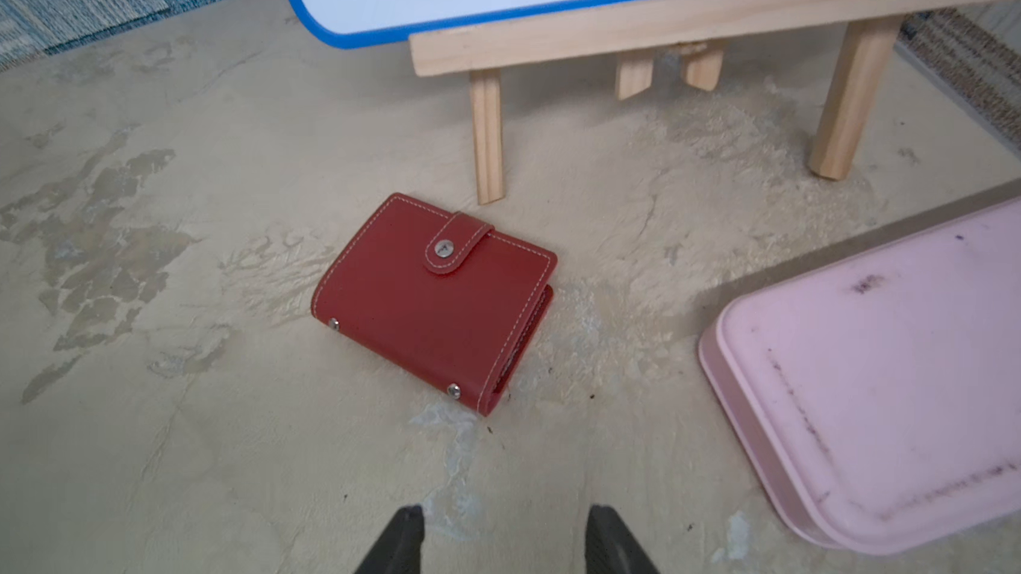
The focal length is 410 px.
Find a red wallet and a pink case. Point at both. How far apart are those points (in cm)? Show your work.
Red wallet: pixel (436, 291), depth ≈ 19.9 cm
Pink case: pixel (898, 373), depth ≈ 14.5 cm
Offset in the image plane ≈ 17.7 cm
Depth offset = 19.9 − 14.5 = 5.4 cm
Distance = √(offset in the image plane² + depth offset²) = √(17.7² + 5.4²) = 18.5 cm
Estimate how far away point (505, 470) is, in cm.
17.8
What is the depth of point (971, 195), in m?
0.203
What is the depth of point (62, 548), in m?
0.189
